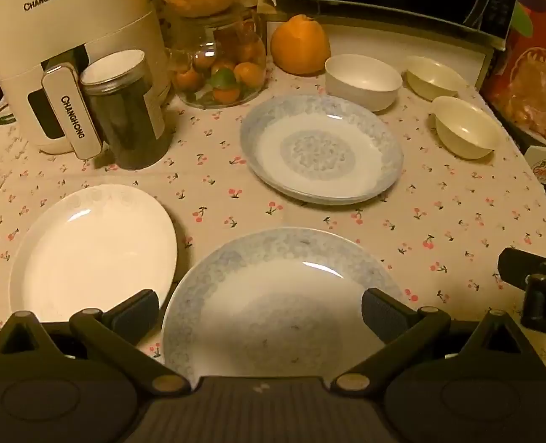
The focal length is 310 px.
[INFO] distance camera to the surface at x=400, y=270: 25.8 cm.
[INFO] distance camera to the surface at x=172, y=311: 20.2 cm.
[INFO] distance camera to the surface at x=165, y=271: 22.9 cm.
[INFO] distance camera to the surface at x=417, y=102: 43.1 cm.
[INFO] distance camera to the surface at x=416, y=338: 7.7 cm.
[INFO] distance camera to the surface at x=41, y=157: 34.4 cm.
